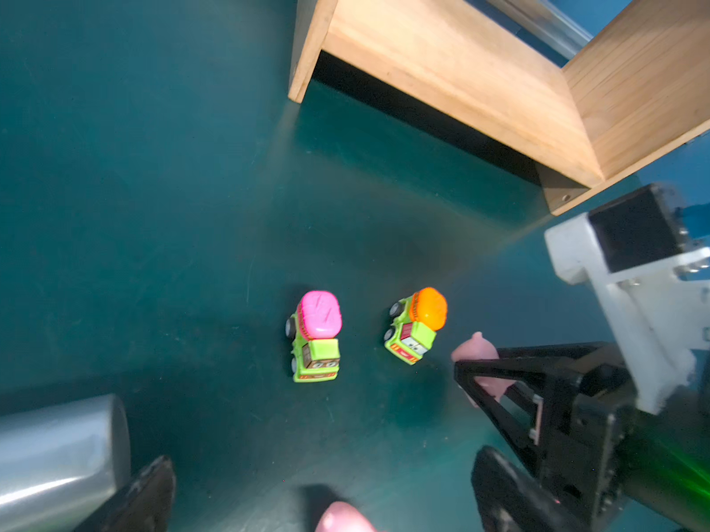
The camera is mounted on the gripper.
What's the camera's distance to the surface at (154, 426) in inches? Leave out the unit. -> 5.5
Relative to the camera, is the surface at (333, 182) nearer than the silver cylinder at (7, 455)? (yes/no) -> No.
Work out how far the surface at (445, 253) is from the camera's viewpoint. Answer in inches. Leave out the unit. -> 12.4
